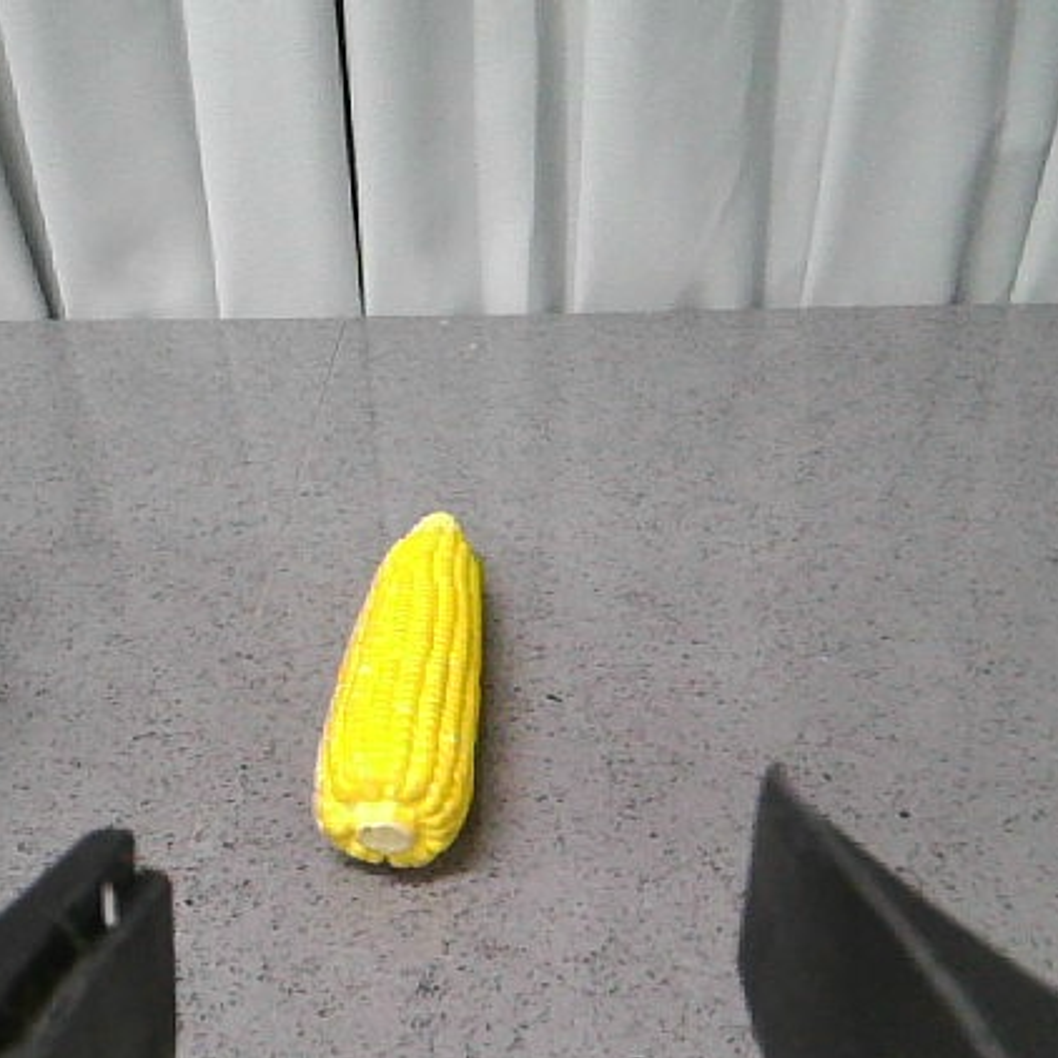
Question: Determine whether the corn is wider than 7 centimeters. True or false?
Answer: False

